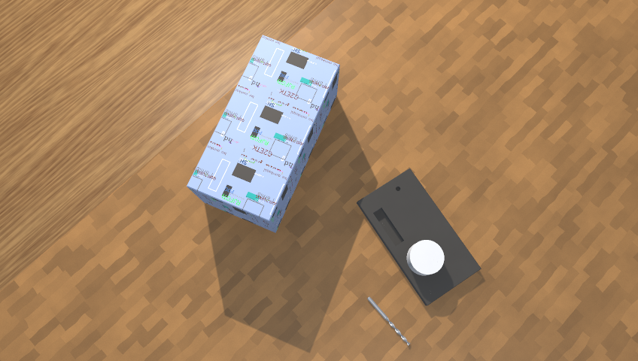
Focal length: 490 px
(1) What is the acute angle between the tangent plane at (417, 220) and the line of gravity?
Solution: 90 degrees
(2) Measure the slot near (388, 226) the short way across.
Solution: 1.1 centimeters
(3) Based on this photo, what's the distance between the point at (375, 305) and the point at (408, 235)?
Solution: 8.2 centimeters
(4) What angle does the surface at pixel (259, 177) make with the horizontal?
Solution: 0 degrees
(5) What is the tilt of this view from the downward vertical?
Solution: 14 degrees
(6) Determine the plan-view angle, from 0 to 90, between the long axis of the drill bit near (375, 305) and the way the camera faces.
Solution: 43 degrees
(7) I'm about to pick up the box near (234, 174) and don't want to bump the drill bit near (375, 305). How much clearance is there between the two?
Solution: 11.9 centimeters
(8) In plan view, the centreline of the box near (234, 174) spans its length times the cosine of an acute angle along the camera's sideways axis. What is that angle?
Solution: 67 degrees
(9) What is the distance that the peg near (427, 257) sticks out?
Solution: 1.8 centimeters
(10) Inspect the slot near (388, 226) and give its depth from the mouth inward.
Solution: 0.7 centimeters
